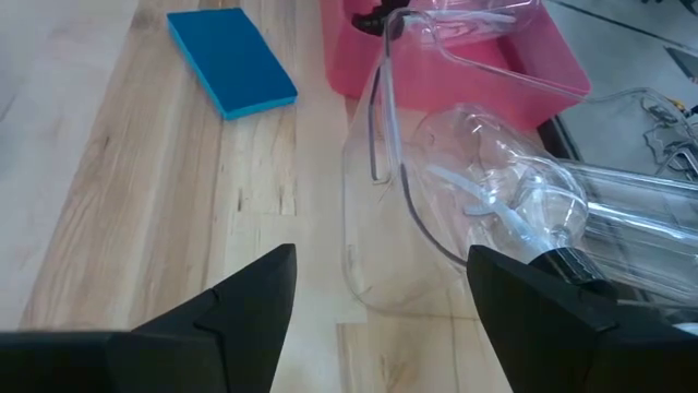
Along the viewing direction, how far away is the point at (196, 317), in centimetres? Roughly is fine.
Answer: 6cm.
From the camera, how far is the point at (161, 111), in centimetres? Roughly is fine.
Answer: 26cm.
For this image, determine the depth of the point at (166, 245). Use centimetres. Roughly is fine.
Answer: 21cm.
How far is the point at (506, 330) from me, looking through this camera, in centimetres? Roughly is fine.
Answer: 8cm.
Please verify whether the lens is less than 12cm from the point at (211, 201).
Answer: No.
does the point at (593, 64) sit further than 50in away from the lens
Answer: Yes.
